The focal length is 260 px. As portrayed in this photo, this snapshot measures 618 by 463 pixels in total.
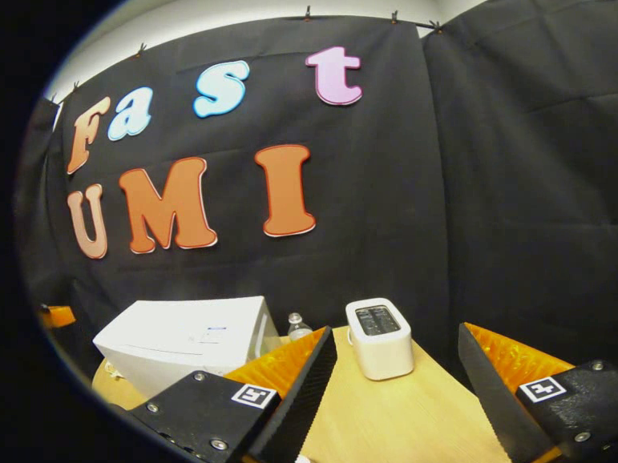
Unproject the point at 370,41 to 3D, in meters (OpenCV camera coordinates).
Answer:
(0.164, -0.858, 0.724)

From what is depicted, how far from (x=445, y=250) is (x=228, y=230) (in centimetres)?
78.7

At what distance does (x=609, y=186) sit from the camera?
24.8cm

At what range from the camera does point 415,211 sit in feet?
2.727

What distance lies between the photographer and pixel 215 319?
0.512 meters

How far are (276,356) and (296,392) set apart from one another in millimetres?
34

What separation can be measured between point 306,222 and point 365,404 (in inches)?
23.82

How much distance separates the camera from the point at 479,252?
70.3 centimetres

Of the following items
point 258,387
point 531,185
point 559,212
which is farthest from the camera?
point 531,185

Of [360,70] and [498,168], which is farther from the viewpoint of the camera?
[360,70]

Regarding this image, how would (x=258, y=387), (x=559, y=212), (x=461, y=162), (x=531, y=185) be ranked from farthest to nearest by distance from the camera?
(x=461, y=162), (x=531, y=185), (x=559, y=212), (x=258, y=387)

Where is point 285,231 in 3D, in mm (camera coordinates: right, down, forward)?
(-75, -1, 804)

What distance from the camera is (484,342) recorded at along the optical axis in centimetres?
9.8

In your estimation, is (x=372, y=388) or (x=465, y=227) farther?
(x=465, y=227)

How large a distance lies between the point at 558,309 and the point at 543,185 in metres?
0.416

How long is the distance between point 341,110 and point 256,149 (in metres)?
0.322

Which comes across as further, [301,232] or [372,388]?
[301,232]

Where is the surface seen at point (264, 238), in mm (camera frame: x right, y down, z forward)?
(-142, 25, 801)

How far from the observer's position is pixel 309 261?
2.714 ft

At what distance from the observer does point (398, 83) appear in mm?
763

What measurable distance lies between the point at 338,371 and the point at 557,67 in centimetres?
111.0

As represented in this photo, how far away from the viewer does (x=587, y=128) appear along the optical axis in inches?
10.52

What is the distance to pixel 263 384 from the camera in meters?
0.093
